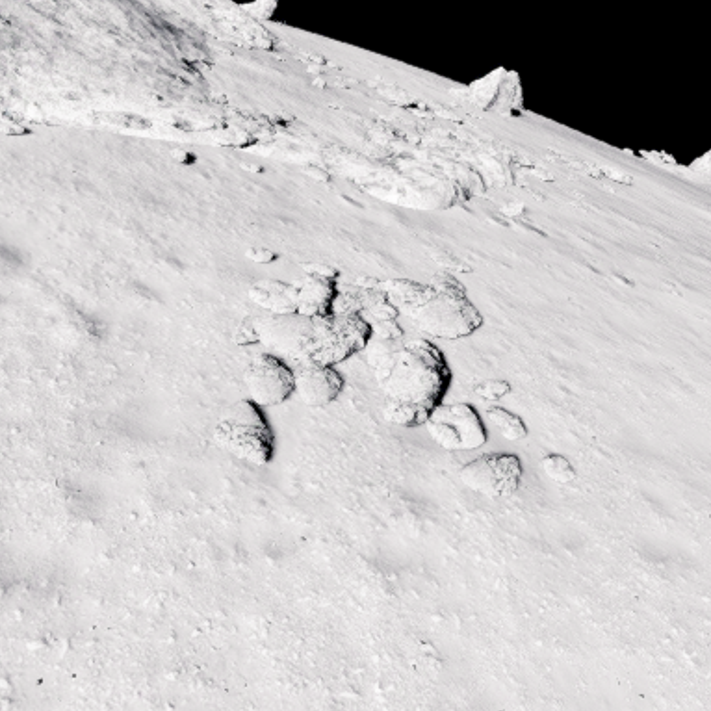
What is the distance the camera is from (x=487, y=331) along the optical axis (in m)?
12.2

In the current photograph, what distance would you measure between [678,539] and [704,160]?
204ft

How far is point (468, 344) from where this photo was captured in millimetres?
11660

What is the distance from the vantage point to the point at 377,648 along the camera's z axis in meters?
6.70

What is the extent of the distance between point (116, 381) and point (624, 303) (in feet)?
40.0

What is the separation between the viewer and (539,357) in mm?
11891

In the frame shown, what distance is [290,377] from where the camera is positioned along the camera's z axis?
9.55 m

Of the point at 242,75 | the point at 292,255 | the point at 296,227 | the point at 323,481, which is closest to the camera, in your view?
the point at 323,481

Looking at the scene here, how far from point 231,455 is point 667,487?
7255 millimetres

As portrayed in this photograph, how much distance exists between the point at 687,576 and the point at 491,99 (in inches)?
1148

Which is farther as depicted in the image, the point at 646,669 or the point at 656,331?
the point at 656,331

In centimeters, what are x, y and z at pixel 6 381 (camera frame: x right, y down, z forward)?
(-459, 34, 840)

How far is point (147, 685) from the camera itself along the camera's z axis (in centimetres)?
599

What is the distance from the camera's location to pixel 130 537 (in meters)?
7.10

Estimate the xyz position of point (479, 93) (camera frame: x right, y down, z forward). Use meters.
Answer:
(6.87, -14.23, 31.66)

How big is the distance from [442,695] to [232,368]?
5.50 metres

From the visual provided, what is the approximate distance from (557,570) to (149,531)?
5.32 metres

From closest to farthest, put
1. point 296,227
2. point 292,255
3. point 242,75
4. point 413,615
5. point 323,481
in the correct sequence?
1. point 413,615
2. point 323,481
3. point 292,255
4. point 296,227
5. point 242,75

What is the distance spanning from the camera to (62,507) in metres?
7.20

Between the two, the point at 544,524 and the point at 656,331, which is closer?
the point at 544,524

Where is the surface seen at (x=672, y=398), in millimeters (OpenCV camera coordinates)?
(6691, 888, 11884)

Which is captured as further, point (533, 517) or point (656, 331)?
point (656, 331)

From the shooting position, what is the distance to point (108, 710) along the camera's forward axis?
19.0ft
